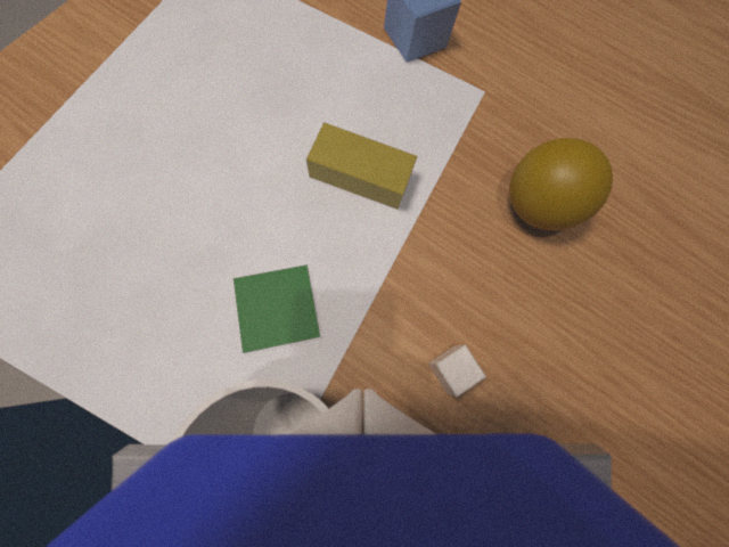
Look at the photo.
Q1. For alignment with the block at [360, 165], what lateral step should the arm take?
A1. left by 2 millimetres

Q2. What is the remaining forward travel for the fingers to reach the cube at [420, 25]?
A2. 134 millimetres

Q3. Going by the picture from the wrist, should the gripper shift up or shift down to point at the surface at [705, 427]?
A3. down

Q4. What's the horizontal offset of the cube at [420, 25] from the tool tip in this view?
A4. right by 48 millimetres

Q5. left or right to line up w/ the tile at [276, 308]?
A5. left

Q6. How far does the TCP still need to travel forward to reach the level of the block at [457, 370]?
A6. 83 millimetres

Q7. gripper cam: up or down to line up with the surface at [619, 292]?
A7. up

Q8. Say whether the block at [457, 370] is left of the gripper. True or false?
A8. false

